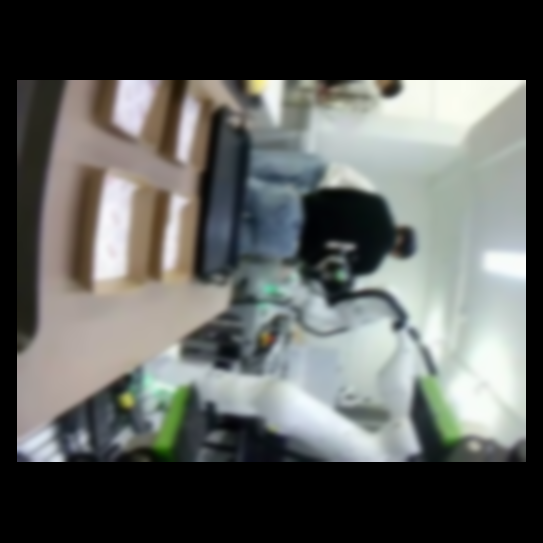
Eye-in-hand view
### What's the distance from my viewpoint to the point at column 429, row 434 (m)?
0.11 m.

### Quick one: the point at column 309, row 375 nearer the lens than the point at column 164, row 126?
No.

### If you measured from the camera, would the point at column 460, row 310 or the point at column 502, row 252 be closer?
The point at column 502, row 252.

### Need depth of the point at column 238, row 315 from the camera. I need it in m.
2.58 m.

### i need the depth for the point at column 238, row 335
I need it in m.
2.64 m.

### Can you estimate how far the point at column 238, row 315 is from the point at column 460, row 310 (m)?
2.78 m.

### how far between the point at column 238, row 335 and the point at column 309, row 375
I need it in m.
0.66 m.

